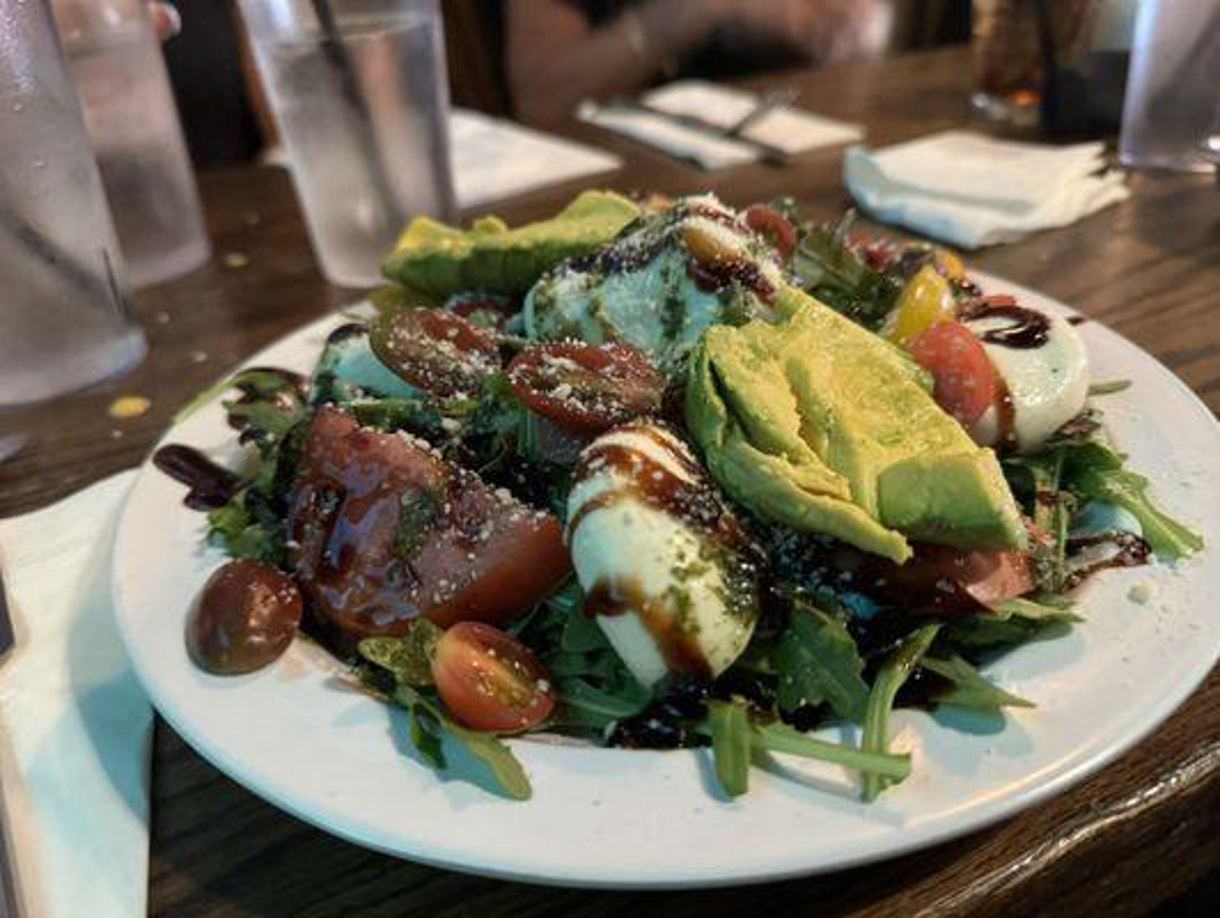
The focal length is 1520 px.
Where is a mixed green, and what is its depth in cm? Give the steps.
Position in the image: (679, 489)
Edges: (198, 503), (1147, 483)
Size in the image = sqrt((1147 - 198)**2 + (503 - 483)**2) = 949 px
Physical size ~ 22.2 cm
Distance from the camera = focal length * physical size / size in the image = 1520 * 22.2 / 949 = 35.6 cm
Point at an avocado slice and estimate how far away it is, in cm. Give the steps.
Position in the image: (840, 437)
Edges: (695, 352), (1023, 545)
Size in the image = sqrt((1023 - 695)**2 + (545 - 352)**2) = 381 px
Physical size ~ 8.7 cm
Distance from the camera = focal length * physical size / size in the image = 1520 * 8.7 / 381 = 34.7 cm
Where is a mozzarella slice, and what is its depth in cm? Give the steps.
Position in the image: (657, 556)
Edges: (611, 432), (700, 675)
Size in the image = sqrt((700 - 611)**2 + (675 - 432)**2) = 259 px
Physical size ~ 5.4 cm
Distance from the camera = focal length * physical size / size in the image = 1520 * 5.4 / 259 = 31.7 cm
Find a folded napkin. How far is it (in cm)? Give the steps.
Position in the image: (501, 159)
Edges: (267, 154), (620, 159)
Size in the image = sqrt((620 - 267)**2 + (159 - 154)**2) = 353 px
Physical size ~ 18.0 cm
Distance from the camera = focal length * physical size / size in the image = 1520 * 18.0 / 353 = 77.5 cm
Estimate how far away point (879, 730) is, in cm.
30.2
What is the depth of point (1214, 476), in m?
0.363
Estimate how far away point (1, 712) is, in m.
0.360
